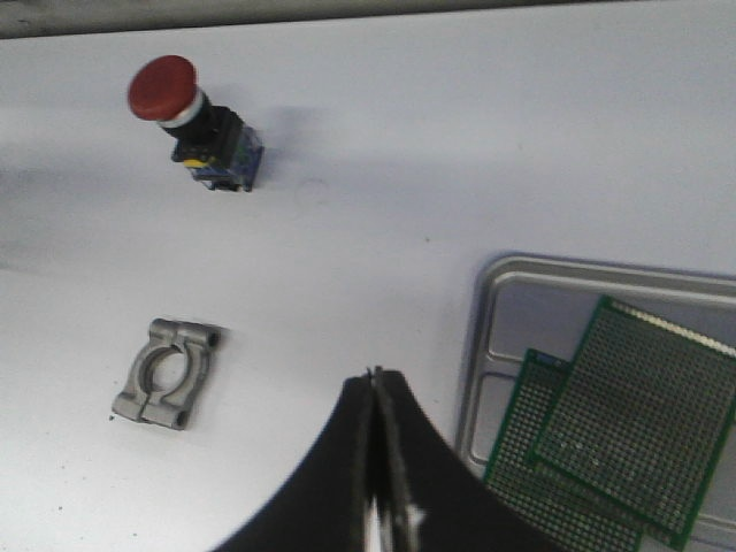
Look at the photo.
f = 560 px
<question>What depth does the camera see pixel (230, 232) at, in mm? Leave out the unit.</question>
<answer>330</answer>
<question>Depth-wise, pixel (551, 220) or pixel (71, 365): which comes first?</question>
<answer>pixel (551, 220)</answer>
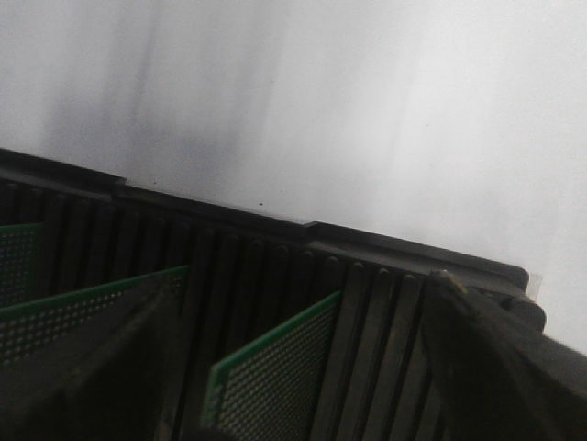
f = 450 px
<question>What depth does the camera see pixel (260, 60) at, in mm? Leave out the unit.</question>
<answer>203</answer>
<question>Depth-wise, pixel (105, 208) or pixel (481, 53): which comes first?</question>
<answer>pixel (105, 208)</answer>
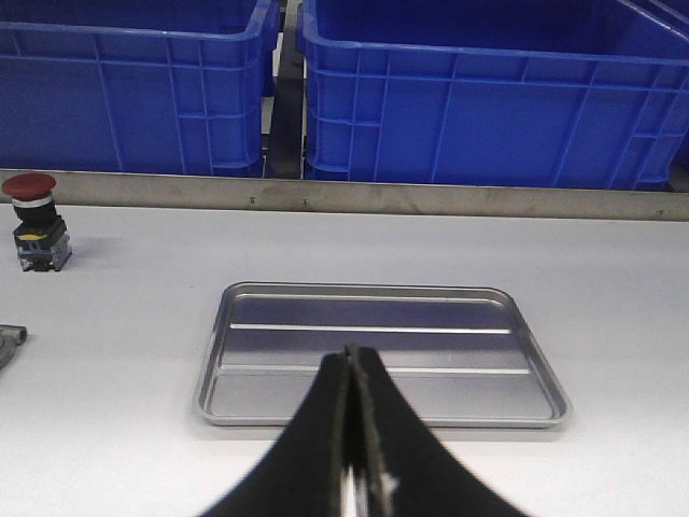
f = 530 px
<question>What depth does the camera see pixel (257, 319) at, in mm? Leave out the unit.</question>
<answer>413</answer>
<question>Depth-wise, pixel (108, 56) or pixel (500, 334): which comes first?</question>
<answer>pixel (500, 334)</answer>
